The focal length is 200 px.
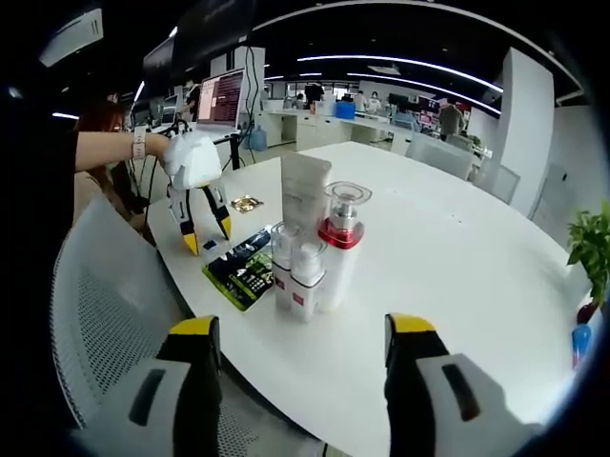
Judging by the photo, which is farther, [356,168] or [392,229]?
[356,168]

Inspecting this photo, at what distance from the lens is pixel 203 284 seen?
272mm

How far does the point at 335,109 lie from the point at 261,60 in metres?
2.54

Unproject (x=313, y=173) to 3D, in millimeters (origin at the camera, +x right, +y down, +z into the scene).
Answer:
(9, -49, 176)

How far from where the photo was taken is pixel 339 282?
203 mm

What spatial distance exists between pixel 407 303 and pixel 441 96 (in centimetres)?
589.3

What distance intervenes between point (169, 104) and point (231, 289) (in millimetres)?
1610

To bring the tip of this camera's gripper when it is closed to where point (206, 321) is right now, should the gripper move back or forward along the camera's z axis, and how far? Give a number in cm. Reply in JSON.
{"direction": "back", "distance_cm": 3.4}

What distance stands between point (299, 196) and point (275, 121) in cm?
380.7

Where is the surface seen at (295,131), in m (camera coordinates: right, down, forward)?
(-0.137, -1.841, 3.535)

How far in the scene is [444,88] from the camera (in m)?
3.26

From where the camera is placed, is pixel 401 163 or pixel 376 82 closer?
pixel 401 163

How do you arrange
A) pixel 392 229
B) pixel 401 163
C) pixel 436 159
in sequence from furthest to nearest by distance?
pixel 436 159
pixel 401 163
pixel 392 229

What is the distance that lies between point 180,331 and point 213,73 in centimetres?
509.5

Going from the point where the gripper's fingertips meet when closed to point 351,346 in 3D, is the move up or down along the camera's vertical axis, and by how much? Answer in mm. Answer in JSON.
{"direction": "down", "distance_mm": 87}

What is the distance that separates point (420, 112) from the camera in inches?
134.26

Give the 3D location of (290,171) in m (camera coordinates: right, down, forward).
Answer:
(-0.013, -0.055, 0.191)

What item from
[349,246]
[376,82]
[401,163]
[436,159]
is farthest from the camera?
[376,82]

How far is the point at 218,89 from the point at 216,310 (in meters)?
0.77

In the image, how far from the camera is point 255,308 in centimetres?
24.7

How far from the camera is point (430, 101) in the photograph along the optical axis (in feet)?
10.25

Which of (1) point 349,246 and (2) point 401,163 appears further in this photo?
(2) point 401,163

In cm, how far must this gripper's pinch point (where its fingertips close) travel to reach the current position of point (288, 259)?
7.5

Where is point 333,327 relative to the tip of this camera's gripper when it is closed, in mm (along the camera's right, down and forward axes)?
(26, 70, 101)

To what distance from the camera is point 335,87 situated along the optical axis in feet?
15.28

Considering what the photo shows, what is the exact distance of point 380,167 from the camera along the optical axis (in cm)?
75.4

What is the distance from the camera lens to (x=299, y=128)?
9.618 feet
